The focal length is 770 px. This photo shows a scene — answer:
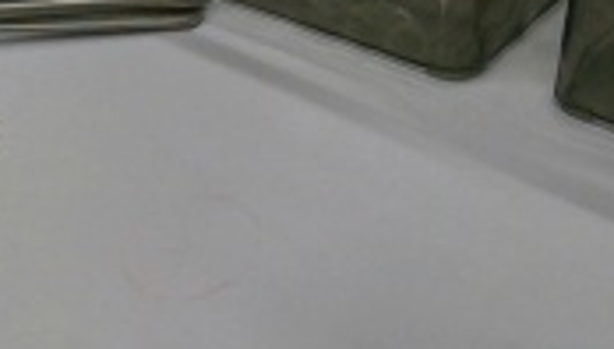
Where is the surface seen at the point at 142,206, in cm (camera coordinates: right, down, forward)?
(-4.9, 1.0, 22.6)

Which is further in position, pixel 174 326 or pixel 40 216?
pixel 40 216

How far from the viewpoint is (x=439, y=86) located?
25.0 cm

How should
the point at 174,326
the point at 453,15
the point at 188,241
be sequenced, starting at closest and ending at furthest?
the point at 174,326 < the point at 188,241 < the point at 453,15

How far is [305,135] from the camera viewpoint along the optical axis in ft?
0.789

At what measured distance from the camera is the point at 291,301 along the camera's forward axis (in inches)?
7.58

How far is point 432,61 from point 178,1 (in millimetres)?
104

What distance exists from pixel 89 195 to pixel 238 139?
0.049m

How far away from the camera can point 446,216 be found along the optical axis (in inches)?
8.22

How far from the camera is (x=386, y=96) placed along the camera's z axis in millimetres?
249

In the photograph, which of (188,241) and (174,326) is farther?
(188,241)

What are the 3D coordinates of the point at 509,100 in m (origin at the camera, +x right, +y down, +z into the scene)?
(0.059, -0.021, 0.241)

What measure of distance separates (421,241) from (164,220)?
73 millimetres

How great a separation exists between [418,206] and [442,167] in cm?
1.6

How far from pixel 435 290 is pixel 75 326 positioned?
0.093 m

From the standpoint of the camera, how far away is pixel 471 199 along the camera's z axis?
21.2 cm

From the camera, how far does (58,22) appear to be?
30.9cm

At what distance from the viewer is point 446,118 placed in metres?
0.239

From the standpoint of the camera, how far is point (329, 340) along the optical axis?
0.183 metres

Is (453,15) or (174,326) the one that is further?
(453,15)

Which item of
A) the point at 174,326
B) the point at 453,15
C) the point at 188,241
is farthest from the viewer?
the point at 453,15

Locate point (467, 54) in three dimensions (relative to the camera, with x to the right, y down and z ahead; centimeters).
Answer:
(4.8, -3.6, 24.8)

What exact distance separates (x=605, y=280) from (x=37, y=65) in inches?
8.37
